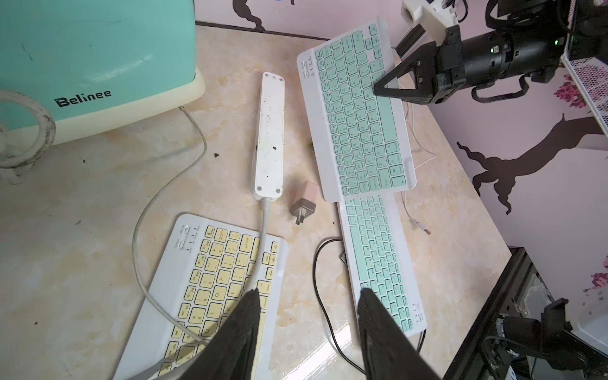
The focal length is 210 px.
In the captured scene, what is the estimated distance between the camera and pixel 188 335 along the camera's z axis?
229 millimetres

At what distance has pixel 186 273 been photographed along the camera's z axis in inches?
9.77

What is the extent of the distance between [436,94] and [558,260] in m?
0.71

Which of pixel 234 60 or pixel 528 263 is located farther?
pixel 528 263

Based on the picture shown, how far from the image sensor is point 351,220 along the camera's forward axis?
37.7 cm

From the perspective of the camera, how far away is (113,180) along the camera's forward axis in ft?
0.82

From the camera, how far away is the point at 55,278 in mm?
204

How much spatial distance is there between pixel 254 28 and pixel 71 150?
15.86 inches

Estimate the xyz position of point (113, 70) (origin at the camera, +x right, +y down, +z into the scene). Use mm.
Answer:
(-195, -106, 215)

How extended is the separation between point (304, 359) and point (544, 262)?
2.592 feet

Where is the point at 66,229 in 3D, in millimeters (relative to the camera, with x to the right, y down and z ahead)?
(-247, 46, 218)

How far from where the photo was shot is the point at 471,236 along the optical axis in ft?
1.80

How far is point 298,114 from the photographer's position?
42.0 centimetres

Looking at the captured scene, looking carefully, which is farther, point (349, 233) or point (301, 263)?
point (349, 233)

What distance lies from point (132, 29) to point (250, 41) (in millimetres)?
275

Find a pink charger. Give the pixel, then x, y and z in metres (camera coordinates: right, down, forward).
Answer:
(304, 200), at (-0.003, 0.025, 0.310)

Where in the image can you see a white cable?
[421, 227]

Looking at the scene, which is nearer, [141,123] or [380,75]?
[141,123]

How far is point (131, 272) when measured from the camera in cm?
23.0
